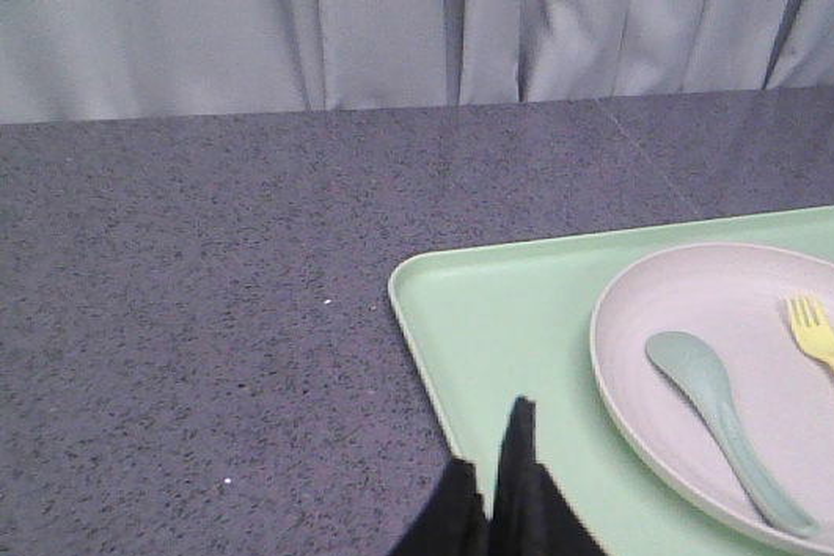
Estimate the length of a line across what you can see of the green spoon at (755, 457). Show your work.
Actual size ≈ 13.3 cm
Endpoints: (665, 332), (811, 535)
Size in pixels = √((811 - 665)² + (535 - 332)²) = 250 px
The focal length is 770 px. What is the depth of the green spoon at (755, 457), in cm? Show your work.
Distance = focal length · actual size / size in pixels = 770 · 13.3 / 250 = 41.0 cm
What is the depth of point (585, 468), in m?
0.377
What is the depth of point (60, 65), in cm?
52.4
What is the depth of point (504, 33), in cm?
62.0
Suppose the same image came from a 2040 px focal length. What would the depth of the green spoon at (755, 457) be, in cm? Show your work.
Distance = focal length · actual size / size in pixels = 2040 · 13.3 / 250 = 108.5 cm
